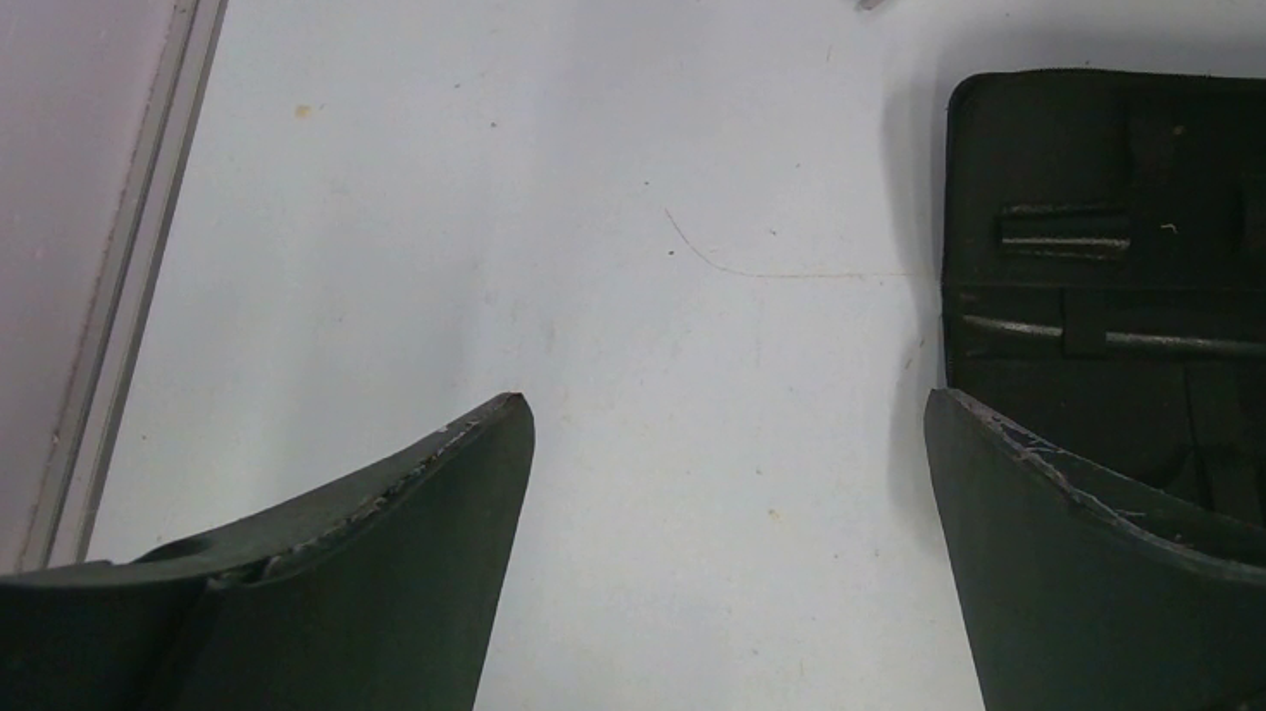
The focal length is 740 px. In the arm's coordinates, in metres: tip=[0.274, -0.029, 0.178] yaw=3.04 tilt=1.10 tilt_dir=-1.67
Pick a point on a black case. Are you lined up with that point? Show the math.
Black case: at (1203, 257)
Spot straight below the gripper: (739, 454)
Error right in the image: about 0.199 m
Error up in the image: about 0.080 m
Image right, in the arm's axes = (cos(yaw), sin(yaw)) = (cos(3.04), sin(3.04)) = (-0.995, 0.101)
Image up, in the arm's axes = (-sin(yaw), cos(yaw)) = (-0.101, -0.995)
Move = error right * image right + error up * image up = 0.199 * (-0.995, 0.101) + 0.080 * (-0.101, -0.995) = (-0.206, -0.060) m
New position = tip + move = (0.274, -0.029) + (-0.206, -0.060) = (0.068, -0.089) m
Length of the move = sqrt((-0.206)^2 + (-0.060)^2) = 0.215 m
Lined up (within 0.02 m)? 0.215 >= 0.02, so no
